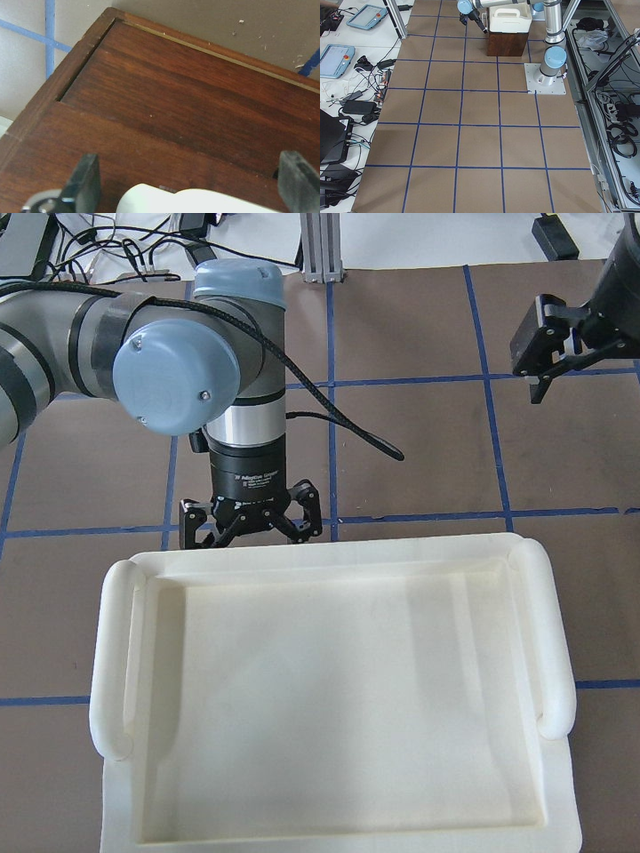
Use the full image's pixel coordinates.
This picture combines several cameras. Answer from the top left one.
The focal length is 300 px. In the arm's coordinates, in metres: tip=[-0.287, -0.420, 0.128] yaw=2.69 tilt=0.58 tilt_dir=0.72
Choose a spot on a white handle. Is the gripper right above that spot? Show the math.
White handle: at (200, 211)
Where the gripper would land: (221, 25)
Error right in the image ≈ 0.010 m, after correcting for the viewing angle (in raw pixels, the point is left of the landing spot)
Error up in the image ≈ -0.035 m
Image right, in the arm's axes = (cos(yaw), sin(yaw)) = (cos(2.69), sin(2.69)) = (-0.900, 0.436)
Image up, in the arm's axes = (-sin(yaw), cos(yaw)) = (-0.436, -0.900)
Move = error right × image right + error up × image up = 0.010 × (-0.900, 0.436) + (-0.035) × (-0.436, -0.900) = (0.006, 0.036) m
Target = tip + move = (-0.287, -0.420) + (0.006, 0.036) = (-0.281, -0.384) m
Distance to move = √(0.006² + 0.036²) = 0.036 m
Lined up (within 0.02 m)? 0.036 ≥ 0.02, so no
